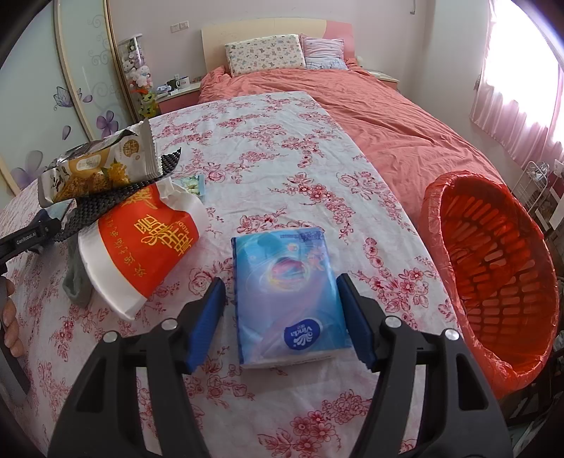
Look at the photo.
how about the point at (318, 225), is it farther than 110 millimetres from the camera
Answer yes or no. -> yes
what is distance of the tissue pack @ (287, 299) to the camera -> 100 millimetres
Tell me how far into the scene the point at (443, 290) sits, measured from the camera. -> 117 millimetres
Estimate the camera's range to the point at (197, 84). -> 1575 millimetres
